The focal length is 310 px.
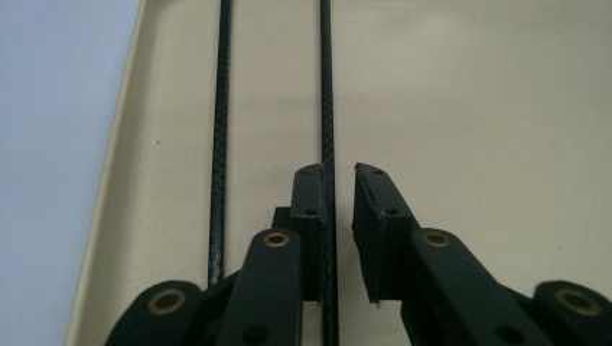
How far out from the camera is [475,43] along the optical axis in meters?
0.17

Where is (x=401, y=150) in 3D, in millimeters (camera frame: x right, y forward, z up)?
(42, 135, 9)

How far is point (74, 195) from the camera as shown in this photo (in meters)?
0.12

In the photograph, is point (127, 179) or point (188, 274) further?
point (127, 179)

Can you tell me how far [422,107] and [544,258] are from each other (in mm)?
79

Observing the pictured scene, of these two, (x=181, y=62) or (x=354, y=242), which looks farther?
(x=181, y=62)

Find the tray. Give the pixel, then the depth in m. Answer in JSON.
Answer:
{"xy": [468, 108], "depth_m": 0.150}

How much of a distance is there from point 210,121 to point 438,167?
0.327ft

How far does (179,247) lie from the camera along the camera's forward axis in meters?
0.10

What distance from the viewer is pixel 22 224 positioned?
11.0 cm

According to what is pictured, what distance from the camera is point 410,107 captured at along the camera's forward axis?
0.485 ft

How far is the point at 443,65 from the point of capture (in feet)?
0.54

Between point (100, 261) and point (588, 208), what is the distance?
18.5 cm

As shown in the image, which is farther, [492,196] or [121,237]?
[492,196]

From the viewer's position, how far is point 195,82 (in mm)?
146

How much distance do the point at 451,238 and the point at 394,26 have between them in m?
0.15

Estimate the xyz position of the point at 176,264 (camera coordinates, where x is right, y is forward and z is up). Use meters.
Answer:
(-0.038, 0.094, -0.028)

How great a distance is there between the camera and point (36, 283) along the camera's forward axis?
0.334 feet
